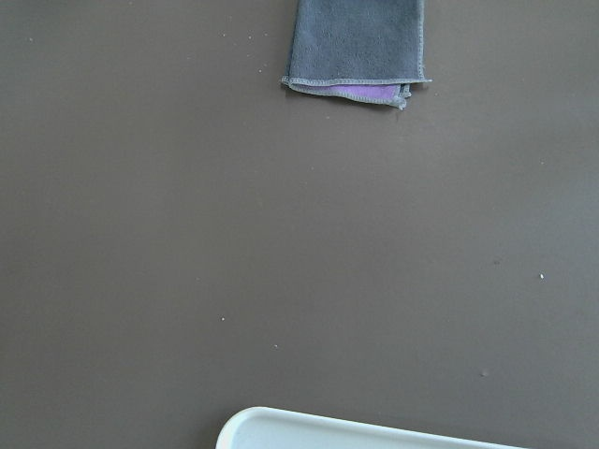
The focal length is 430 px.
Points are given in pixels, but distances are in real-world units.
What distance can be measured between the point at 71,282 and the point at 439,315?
0.330 m

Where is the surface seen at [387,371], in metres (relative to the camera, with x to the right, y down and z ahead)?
(0.072, 0.124, 0.360)

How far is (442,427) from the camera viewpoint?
1.141 ft

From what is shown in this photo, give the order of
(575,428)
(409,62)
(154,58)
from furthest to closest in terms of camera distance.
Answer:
(154,58)
(409,62)
(575,428)

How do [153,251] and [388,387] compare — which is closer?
[388,387]

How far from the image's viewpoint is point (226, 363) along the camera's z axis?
37.1cm

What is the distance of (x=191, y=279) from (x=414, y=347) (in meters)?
0.202

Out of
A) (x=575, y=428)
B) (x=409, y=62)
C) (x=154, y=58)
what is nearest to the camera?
(x=575, y=428)

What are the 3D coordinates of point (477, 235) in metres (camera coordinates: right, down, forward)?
(0.155, 0.011, 0.379)

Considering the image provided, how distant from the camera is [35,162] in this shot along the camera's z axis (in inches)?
16.77

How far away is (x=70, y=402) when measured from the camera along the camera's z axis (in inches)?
14.69

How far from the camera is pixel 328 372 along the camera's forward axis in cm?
36.3

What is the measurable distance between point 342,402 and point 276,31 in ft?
1.173

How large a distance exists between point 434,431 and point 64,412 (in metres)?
0.312

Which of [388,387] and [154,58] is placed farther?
[154,58]

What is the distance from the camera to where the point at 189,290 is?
0.387 metres

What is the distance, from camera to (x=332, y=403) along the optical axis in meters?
0.358

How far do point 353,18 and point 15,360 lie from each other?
448 millimetres

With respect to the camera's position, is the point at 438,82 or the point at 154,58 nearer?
the point at 438,82

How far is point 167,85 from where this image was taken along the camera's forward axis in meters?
0.434

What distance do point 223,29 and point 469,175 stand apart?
0.284 metres

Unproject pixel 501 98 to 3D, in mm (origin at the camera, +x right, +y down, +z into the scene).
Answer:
(188, -117, 406)

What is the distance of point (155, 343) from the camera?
37.9 cm
